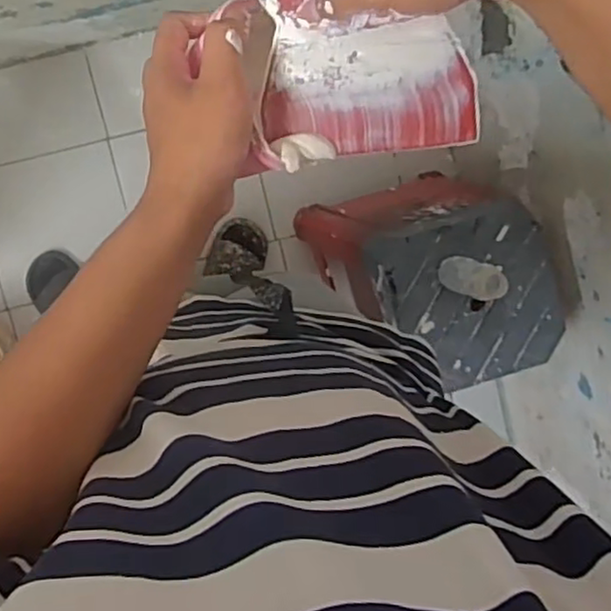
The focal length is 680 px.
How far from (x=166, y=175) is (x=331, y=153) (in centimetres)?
10.2

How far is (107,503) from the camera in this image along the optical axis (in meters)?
0.338

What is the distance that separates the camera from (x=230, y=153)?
1.266ft

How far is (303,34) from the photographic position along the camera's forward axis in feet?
1.264

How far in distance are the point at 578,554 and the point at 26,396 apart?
0.274m

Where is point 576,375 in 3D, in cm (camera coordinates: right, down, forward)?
(48.2, 11.7, 130.5)

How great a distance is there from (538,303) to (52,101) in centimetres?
100.0

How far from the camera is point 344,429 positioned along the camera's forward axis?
1.177ft

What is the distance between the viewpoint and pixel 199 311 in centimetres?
62.3

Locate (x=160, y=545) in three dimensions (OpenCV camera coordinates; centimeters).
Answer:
(-6.5, 10.2, 29.8)

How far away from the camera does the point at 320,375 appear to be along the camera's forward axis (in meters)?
0.429

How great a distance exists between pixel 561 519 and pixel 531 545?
0.017 metres

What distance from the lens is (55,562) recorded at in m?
0.295

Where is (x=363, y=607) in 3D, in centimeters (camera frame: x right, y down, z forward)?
(1.8, 10.5, 25.4)

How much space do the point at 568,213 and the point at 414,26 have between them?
884 mm

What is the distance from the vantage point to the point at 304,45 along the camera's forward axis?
15.27 inches

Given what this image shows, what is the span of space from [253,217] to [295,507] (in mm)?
1227

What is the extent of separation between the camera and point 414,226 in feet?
3.588
